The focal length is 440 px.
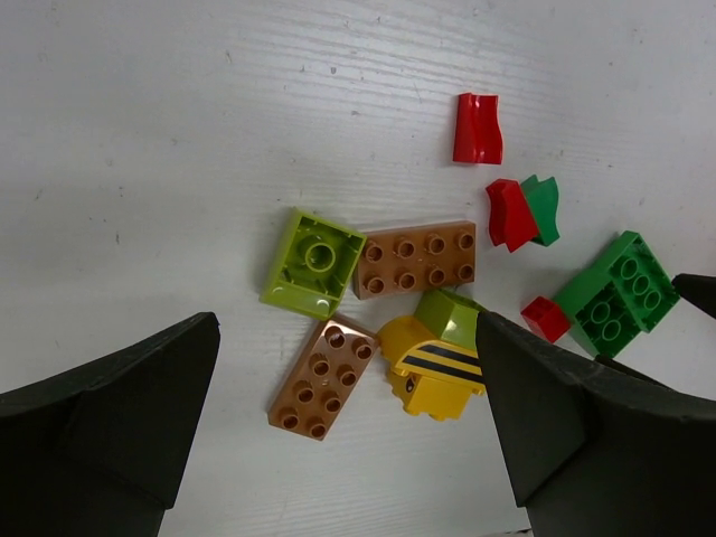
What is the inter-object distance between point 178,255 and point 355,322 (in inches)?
3.59

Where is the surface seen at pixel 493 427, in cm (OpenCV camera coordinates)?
(8.4, 9.7, 27.7)

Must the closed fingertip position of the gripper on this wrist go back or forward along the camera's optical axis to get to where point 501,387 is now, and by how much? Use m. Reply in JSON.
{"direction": "back", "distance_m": 0.025}

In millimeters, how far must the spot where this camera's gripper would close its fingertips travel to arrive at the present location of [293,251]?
55

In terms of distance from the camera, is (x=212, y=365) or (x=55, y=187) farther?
(x=55, y=187)

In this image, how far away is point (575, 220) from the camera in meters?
0.249

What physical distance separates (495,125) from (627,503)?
0.176m

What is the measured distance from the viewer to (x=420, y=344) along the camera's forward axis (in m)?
0.205

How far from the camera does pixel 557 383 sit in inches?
3.48

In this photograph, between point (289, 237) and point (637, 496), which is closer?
point (637, 496)

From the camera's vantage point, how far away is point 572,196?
0.244m

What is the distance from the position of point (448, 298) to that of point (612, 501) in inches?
5.75

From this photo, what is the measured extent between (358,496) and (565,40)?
10.77 inches

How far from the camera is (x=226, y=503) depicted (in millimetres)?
236

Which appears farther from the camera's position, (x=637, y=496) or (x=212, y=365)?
(x=212, y=365)

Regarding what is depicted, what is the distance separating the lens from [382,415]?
0.249 metres

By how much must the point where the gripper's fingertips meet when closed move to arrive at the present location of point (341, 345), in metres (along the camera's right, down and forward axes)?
(-0.004, 0.018, 0.065)

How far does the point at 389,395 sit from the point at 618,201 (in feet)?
0.571

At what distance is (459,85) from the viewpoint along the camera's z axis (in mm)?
207

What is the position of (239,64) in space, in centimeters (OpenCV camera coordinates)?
(-5.0, -8.6, 17.8)

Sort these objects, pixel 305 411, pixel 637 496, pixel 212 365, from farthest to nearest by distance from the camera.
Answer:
pixel 305 411, pixel 212 365, pixel 637 496

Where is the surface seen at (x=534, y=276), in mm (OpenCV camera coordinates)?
(100, 1, 252)

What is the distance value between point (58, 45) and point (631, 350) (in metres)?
0.350

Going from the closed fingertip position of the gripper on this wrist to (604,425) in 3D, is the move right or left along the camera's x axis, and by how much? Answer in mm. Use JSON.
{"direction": "right", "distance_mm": 46}

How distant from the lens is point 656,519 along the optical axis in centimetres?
6.4

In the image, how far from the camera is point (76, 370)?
0.095 metres

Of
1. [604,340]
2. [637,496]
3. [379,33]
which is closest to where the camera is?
[637,496]
